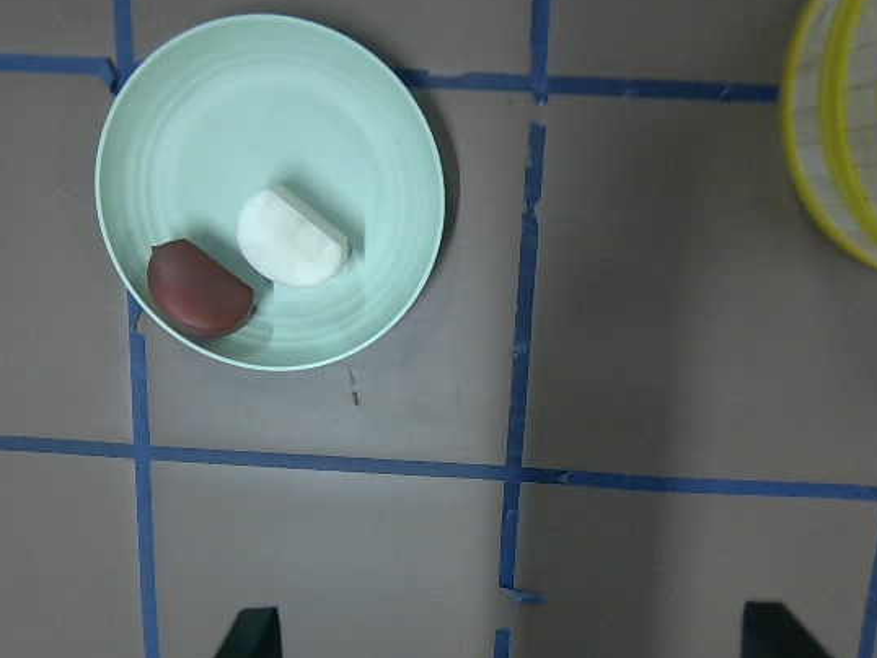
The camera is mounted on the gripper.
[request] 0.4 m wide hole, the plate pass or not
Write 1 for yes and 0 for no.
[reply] 1
